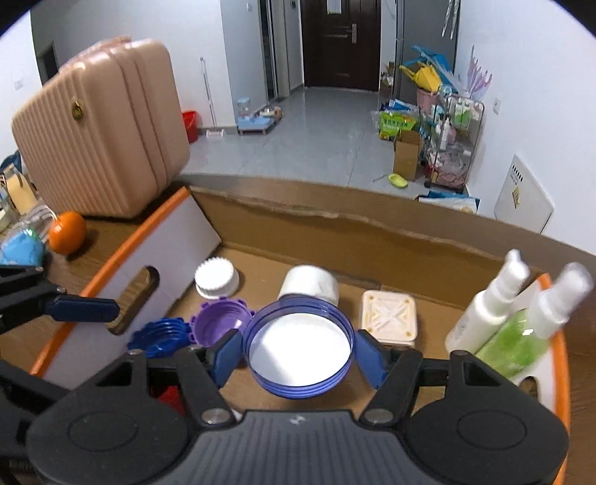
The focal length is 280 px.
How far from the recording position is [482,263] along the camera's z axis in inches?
6.97

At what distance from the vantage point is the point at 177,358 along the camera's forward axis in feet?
0.275

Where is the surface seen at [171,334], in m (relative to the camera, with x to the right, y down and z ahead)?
(-0.098, 0.050, 0.192)

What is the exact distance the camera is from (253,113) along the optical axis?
2.497 m

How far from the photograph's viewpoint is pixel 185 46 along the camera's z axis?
1744 mm

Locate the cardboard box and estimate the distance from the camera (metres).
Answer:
[335, 231], 0.216 metres

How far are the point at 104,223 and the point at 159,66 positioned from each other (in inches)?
9.38

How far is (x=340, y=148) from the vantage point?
6.895 feet

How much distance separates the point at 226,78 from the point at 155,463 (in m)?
2.697

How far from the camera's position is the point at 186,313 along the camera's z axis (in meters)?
0.229

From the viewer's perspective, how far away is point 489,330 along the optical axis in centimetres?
14.5

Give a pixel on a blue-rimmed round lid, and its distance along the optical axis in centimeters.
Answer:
(300, 353), 14.1 centimeters

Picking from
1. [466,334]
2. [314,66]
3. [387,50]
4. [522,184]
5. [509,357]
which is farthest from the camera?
[314,66]

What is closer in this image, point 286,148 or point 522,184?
point 522,184

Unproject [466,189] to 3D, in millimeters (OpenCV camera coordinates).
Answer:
(1090, -521, 1516)

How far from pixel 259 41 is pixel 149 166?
303.1 cm

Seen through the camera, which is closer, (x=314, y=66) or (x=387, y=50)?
(x=387, y=50)

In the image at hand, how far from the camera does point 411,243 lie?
0.195m

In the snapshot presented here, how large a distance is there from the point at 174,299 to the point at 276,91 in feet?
12.037
